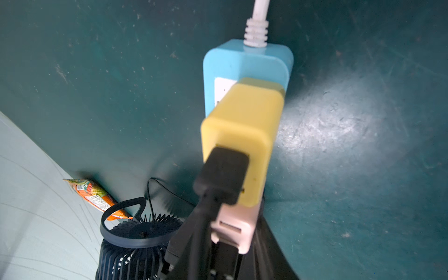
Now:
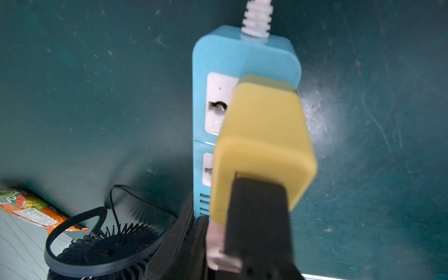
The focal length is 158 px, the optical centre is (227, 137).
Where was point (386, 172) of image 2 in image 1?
[397, 166]
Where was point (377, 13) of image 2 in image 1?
[347, 6]
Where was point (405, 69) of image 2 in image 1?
[389, 53]
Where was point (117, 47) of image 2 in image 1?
[147, 64]
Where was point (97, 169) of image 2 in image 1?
[137, 163]
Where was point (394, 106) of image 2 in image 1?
[387, 92]
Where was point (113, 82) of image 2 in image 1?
[145, 91]
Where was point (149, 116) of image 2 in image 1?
[171, 116]
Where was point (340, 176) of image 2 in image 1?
[346, 171]
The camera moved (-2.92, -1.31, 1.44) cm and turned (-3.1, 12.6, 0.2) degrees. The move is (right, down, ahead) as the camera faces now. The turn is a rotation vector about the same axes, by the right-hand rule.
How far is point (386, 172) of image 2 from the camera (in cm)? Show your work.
Match in image 1: (397, 166)
Lens distortion: small
Without the rotation = (397, 166) rotated by (3.1, -12.6, -0.2) degrees = (335, 153)
Parallax in x = 335 − 386 = -51 px
Pixels from centre = 335 − 227 = 108 px
Depth = (focal length × move right − pixels from centre × move ahead) ÷ parallax = (158 × (-2.92) − 108 × 1.44) ÷ (-51) = (-461.36 − 155.52) ÷ (-51) = -616.88 ÷ (-51) = 12.1 cm
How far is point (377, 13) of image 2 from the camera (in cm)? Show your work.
Match in image 1: (347, 6)
Lens distortion: small, but non-square pixels can throw off triangulation
Depth ≈ 7.5 cm
